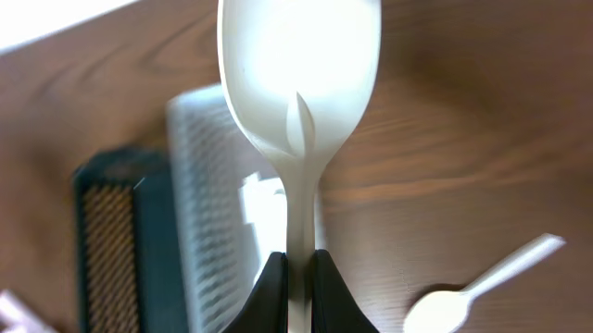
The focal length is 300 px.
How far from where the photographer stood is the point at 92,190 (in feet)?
1.097

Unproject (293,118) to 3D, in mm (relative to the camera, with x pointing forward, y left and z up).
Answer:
(124, 0, 19)

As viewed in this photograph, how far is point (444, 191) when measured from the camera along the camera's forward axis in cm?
31.4

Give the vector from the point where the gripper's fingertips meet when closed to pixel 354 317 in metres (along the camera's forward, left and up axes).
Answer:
(-0.038, -0.012, 0.006)

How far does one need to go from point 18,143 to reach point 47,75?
4.68 inches

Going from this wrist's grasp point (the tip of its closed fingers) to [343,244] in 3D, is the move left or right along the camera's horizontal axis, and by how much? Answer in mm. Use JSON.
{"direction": "right", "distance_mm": 55}

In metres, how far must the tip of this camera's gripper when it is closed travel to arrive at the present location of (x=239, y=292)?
0.283

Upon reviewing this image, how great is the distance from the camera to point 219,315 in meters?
0.305

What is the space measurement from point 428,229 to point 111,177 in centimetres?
35.7

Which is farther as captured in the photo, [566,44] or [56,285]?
[56,285]

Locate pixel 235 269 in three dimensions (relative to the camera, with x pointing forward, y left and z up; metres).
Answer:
(0.349, 0.067, -0.122)

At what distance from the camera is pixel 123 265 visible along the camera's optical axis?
357 mm

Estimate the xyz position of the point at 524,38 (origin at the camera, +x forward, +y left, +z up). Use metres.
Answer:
(0.308, -0.240, 0.132)

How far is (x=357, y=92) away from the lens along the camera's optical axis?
0.397 ft

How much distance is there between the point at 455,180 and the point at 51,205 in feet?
1.805

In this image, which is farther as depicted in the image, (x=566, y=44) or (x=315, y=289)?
(x=566, y=44)

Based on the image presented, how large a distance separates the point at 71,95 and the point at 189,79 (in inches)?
8.14

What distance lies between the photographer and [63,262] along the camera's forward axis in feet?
1.410

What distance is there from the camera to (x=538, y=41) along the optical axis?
1.000 feet

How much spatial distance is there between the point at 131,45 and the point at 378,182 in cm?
40.0

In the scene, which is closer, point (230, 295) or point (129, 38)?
point (230, 295)

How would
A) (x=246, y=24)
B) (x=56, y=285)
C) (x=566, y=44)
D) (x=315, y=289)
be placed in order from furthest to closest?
(x=56, y=285)
(x=566, y=44)
(x=246, y=24)
(x=315, y=289)

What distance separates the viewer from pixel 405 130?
1.081ft

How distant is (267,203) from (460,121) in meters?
0.229

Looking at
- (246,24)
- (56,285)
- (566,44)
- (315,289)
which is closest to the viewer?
(315,289)

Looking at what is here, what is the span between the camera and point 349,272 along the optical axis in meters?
0.329

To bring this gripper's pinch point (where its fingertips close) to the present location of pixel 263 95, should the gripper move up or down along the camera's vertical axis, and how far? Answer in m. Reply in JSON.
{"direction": "up", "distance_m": 0.063}
